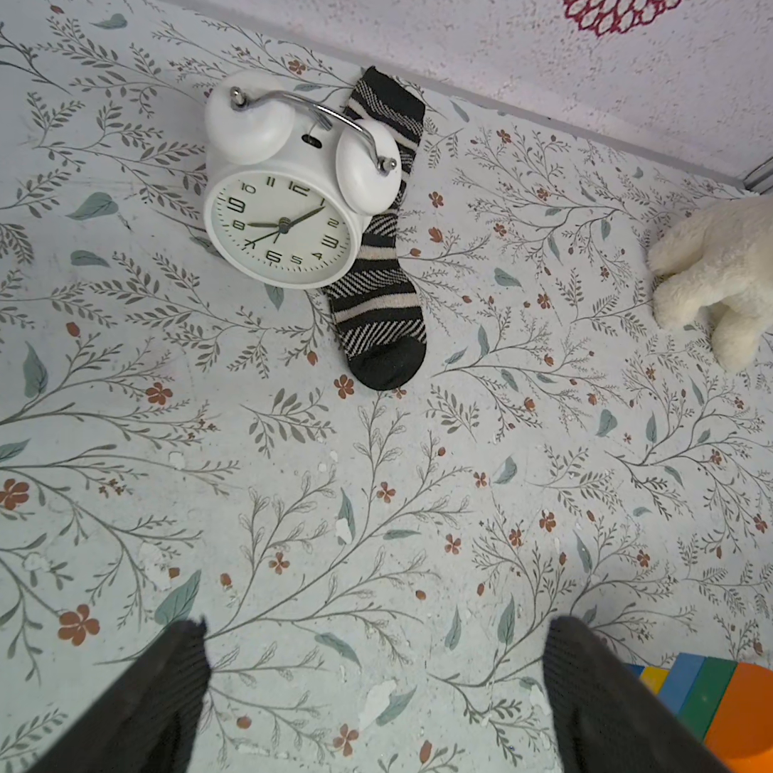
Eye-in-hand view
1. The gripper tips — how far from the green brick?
It's 33.0 cm.
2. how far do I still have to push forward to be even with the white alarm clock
22.8 cm.
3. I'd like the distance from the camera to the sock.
That's 37.8 cm.
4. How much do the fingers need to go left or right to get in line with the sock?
For the sock: 1.0 cm left.
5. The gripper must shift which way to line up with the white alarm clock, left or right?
Left, judging by the image.
